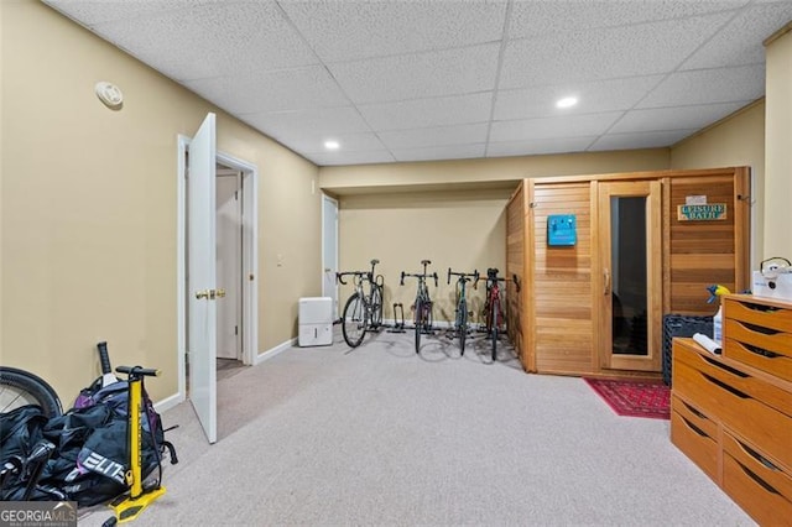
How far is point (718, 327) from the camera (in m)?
1.883
